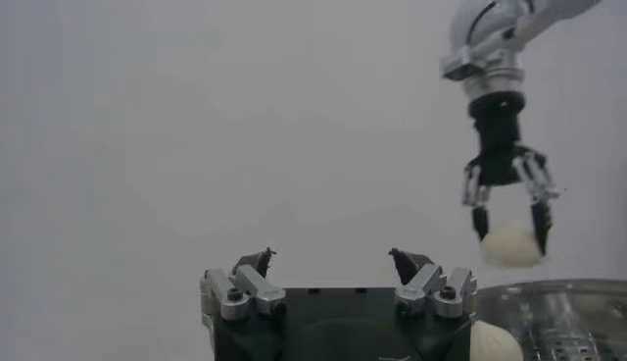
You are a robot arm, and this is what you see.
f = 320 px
what is distance of the surface at <228, 244> to the camera
Use cm. No need to be exact. Digits only.

61

Looking at this photo, what's the depth of the surface at <352, 43> in cm? No need to be exact. Digits only.

65

How far apart are the surface at <227, 89> and the surface at <352, 43> in real space, point to point in cm? No need to be exact. Digits only.

26

Camera-to-surface at <227, 89> range in cm? No need to be exact. Digits only.

62

the surface at <139, 185> further than 100 cm from cam
True or false?

false

